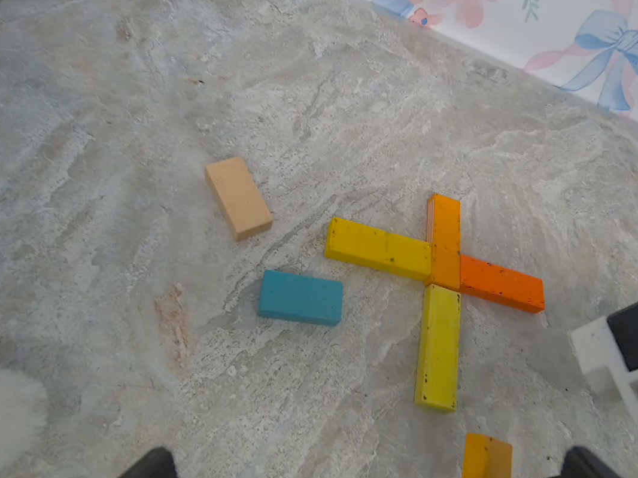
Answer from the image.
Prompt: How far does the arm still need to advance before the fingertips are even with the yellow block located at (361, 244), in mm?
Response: 223

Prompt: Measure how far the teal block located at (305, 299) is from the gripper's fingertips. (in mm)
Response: 199

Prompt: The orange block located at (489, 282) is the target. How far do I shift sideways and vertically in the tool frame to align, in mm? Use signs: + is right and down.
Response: (104, 108)

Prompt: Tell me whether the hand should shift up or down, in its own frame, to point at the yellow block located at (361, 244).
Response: down

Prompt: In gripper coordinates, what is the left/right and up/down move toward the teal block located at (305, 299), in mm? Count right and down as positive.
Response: (-47, 82)

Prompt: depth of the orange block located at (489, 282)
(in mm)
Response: 355

